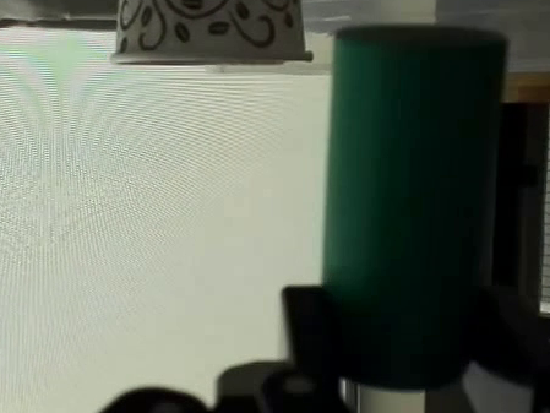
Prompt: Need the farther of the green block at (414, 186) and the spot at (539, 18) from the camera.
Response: The spot at (539, 18)

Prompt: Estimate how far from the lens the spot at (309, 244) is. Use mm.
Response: 1146 mm

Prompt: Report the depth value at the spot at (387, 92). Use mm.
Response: 142 mm

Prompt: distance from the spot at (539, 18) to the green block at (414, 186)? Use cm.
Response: 60.4 cm

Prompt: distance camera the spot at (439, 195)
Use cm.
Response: 14.5 cm

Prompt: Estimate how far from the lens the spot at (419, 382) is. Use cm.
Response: 15.2 cm

